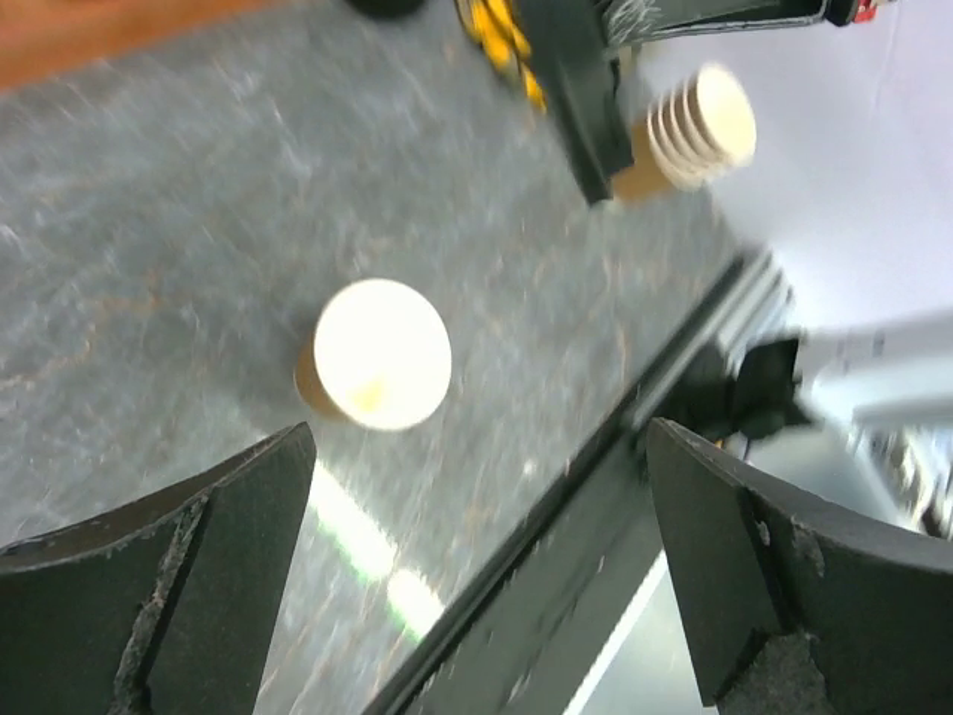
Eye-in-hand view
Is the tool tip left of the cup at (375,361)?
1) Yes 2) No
2)
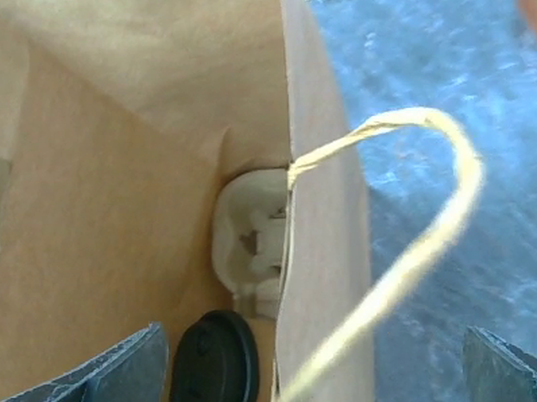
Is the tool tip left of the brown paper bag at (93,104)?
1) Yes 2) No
2)
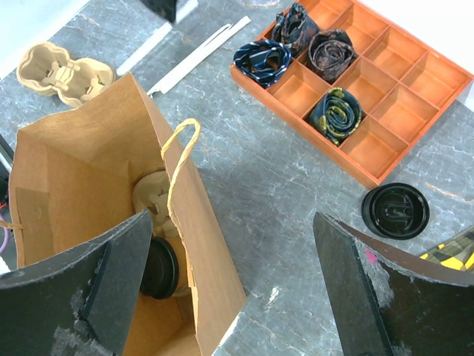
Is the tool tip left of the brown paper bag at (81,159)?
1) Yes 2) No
2)
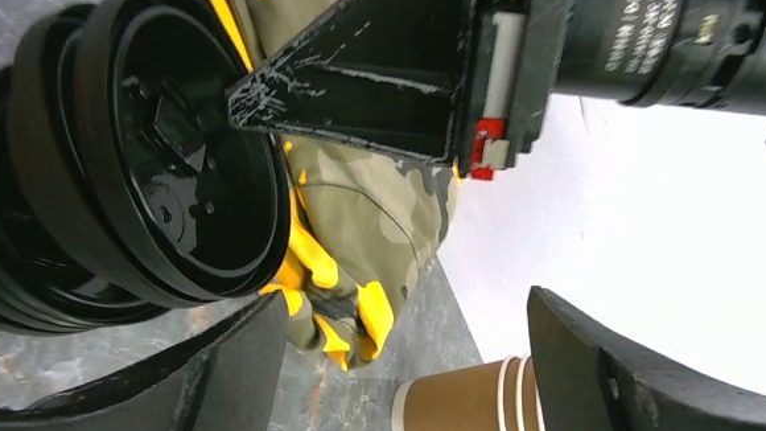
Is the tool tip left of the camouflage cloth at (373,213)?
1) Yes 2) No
2)
